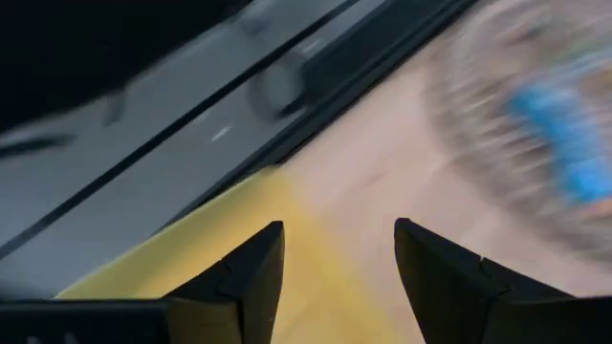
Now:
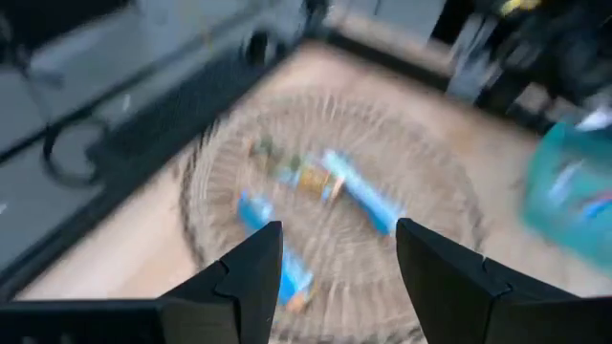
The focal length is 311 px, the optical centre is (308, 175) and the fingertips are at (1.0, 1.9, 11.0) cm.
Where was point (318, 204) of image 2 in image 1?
out of view
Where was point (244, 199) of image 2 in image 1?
[511, 90]
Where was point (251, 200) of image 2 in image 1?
[521, 90]
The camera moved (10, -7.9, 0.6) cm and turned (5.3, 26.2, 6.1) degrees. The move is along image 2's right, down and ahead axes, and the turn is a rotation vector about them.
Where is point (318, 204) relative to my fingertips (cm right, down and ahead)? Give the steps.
In image 1: out of view, so can't triangulate
Depth ≈ 37.3 cm
Right of the camera = (x - centre x) × depth / focal length = (318 - 308) × 37.3 / 311 = 1.2 cm
Down from the camera = (y - centre y) × depth / focal length = (204 - 175) × 37.3 / 311 = 3.5 cm
From the fingertips = (right, down, depth) - fingertips = (1.2, 3.5, 37.3) - (1.0, 1.9, 11.0) = (0.2, 1.6, 26.3) cm
Between the fingers? no
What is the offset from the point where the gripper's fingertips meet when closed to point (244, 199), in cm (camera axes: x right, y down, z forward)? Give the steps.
In image 1: (511, 90)
Lens distortion: small
Corrected for the turn = (511, 90) rotated by (-5.3, -26.2, -6.1) degrees = (337, 120)
Parallax in x = 337 - 244 = 93 px
Pixels from centre = 337 - 308 = 29 px
Depth = (focal length × move right - pixels from centre × move ahead) / parallax = (311 × 10 - 29 × 0.6) / 93 = (3110 - 17.4) / 93 = 3092.6 / 93 = 33.3 cm
Right of the camera = (x - centre x) × depth / focal length = (244 - 308) × 33.3 / 311 = -6.9 cm
Down from the camera = (y - centre y) × depth / focal length = (199 - 175) × 33.3 / 311 = 2.6 cm
From the fingertips = (right, down, depth) - fingertips = (-6.9, 2.6, 33.3) - (1.0, 1.9, 11.0) = (-7.9, 0.7, 22.3) cm
Between the fingers? no
